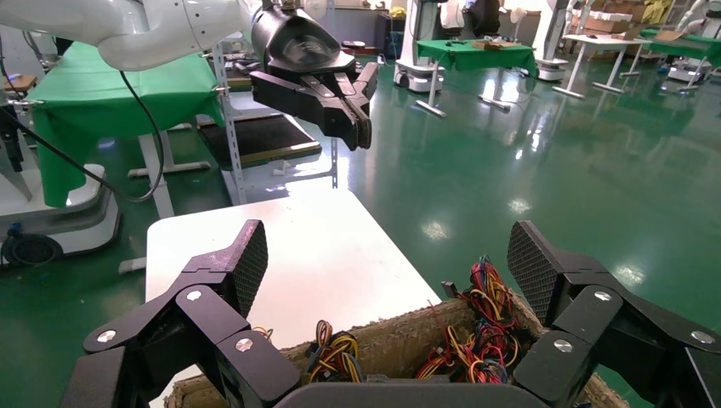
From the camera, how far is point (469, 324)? about 1.5 feet
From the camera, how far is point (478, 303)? about 1.4 feet
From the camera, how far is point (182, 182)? about 8.2 feet
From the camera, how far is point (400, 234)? about 7.1 feet
